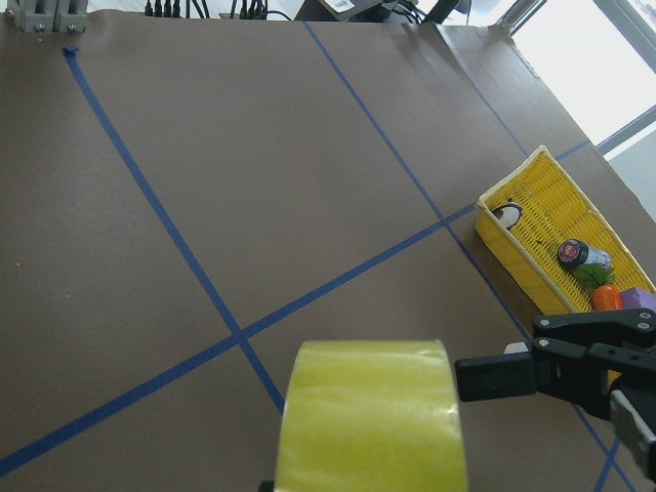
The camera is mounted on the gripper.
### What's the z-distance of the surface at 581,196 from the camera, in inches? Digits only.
33.8

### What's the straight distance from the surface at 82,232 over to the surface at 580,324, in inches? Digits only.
15.3

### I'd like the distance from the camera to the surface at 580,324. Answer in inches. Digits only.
10.0

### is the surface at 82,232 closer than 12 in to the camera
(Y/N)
N

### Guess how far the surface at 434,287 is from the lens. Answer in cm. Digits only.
63.3

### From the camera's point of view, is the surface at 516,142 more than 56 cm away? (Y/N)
Y

